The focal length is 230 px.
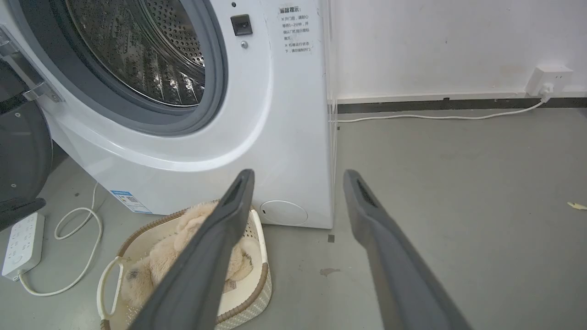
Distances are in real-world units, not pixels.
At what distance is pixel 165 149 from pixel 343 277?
503mm

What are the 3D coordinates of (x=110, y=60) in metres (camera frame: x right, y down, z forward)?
(-0.389, -0.257, 0.474)

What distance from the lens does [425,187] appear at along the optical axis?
0.653 m

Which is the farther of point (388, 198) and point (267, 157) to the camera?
point (388, 198)

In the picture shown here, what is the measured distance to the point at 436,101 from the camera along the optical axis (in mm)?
791

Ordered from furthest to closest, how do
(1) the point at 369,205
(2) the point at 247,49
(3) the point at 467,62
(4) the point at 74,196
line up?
1. (4) the point at 74,196
2. (3) the point at 467,62
3. (2) the point at 247,49
4. (1) the point at 369,205

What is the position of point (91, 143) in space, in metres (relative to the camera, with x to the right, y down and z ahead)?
(-0.443, -0.079, 0.491)

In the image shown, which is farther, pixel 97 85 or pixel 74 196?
pixel 74 196

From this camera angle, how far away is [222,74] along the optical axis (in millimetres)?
338

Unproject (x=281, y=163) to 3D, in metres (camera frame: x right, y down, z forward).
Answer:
(-0.019, -0.031, 0.430)

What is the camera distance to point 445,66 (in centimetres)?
72.0

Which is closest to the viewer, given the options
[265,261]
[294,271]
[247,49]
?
[247,49]

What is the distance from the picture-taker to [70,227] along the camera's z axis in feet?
2.534

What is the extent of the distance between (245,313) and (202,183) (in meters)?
0.290

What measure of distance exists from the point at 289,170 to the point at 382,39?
577mm

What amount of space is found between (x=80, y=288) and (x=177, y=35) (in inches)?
28.55

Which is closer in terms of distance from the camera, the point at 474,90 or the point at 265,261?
the point at 265,261

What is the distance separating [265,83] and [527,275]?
2.229ft

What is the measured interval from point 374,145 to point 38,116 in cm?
86.7

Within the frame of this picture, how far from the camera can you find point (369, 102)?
85.4 cm

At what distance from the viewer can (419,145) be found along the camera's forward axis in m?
0.749

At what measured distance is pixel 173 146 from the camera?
47.4 cm

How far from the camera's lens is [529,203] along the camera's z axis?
564 millimetres
